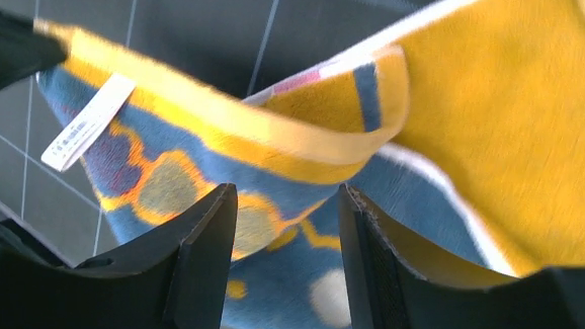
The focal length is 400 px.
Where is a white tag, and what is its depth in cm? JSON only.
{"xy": [76, 138], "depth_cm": 19.0}
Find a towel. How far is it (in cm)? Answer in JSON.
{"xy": [488, 153], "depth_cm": 17.7}
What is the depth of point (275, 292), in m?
0.19
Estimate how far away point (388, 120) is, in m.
0.18
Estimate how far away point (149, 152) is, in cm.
19.5
